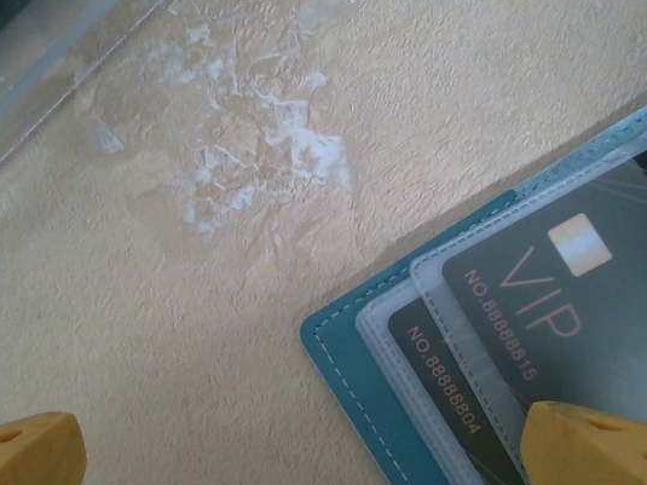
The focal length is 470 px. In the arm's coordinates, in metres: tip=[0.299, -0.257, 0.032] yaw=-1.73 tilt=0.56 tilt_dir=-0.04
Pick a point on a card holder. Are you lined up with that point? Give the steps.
Card holder: at (348, 344)
Spot straight below the gripper: (302, 410)
Gap right in the picture ≈ 0.011 m
Gap up in the picture ≈ 0.016 m
Picture right, in the arm's axes = (cos(yaw), sin(yaw)) = (cos(-1.73), sin(-1.73)) = (-0.159, -0.987)
Picture up, in the arm's axes = (-sin(yaw), cos(yaw)) = (0.987, -0.159)
Move = gap right × picture right + gap up × picture up = 0.011 × (-0.159, -0.987) + 0.016 × (0.987, -0.159) = (0.014, -0.013) m
Goal = tip + move = (0.299, -0.257) + (0.014, -0.013) = (0.313, -0.270) m
Distance to move = √(0.014² + (-0.013)²) = 0.019 m
Lined up (within 0.02 m)? 0.019 < 0.02, so yes
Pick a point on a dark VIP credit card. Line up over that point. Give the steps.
Dark VIP credit card: at (412, 328)
Spot straight below the gripper: (302, 410)
Gap right in the picture ≈ 0.023 m
Gap up in the picture ≈ 0.020 m
Picture right, in the arm's axes = (cos(yaw), sin(yaw)) = (cos(-1.73), sin(-1.73)) = (-0.159, -0.987)
Picture up, in the arm's axes = (-sin(yaw), cos(yaw)) = (0.987, -0.159)
Move = gap right × picture right + gap up × picture up = 0.023 × (-0.159, -0.987) + 0.020 × (0.987, -0.159) = (0.016, -0.026) m
Goal = tip + move = (0.299, -0.257) + (0.016, -0.026) = (0.315, -0.283) m
Distance to move = √(0.016² + (-0.026)²) = 0.031 m
Lined up already (within 0.02 m)? 0.031 ≥ 0.02, so no
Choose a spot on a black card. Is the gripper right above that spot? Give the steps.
Black card: at (571, 295)
Spot straight below the gripper: (302, 410)
Gap right in the picture ≈ 0.056 m
Gap up in the picture ≈ 0.026 m
Picture right, in the arm's axes = (cos(yaw), sin(yaw)) = (cos(-1.73), sin(-1.73)) = (-0.159, -0.987)
Picture up, in the arm's axes = (-sin(yaw), cos(yaw)) = (0.987, -0.159)
Move = gap right × picture right + gap up × picture up = 0.056 × (-0.159, -0.987) + 0.026 × (0.987, -0.159) = (0.017, -0.059) m
Goal = tip + move = (0.299, -0.257) + (0.017, -0.059) = (0.316, -0.316) m
Distance to move = √(0.017² + (-0.059)²) = 0.061 m
Lined up (within 0.02 m)? 0.061 ≥ 0.02, so no
